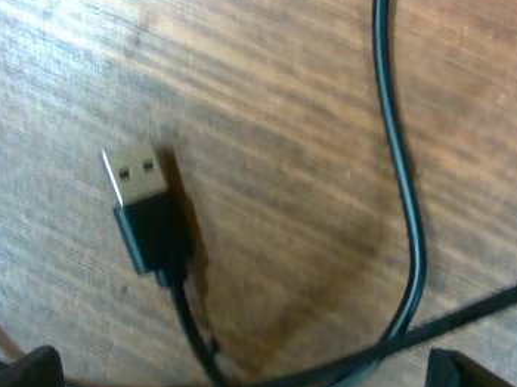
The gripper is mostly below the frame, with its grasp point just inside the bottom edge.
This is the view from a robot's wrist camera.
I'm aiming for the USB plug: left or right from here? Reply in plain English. The lateral correction needed for the USB plug is to the left.
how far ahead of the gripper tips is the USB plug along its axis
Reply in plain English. Moving straight along its axis, the tool tip reaches the level of the USB plug after 28 mm.
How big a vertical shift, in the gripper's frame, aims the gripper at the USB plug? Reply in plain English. For the arm to point straight at the USB plug, its up/down shift in the gripper's own frame is 19 mm up.
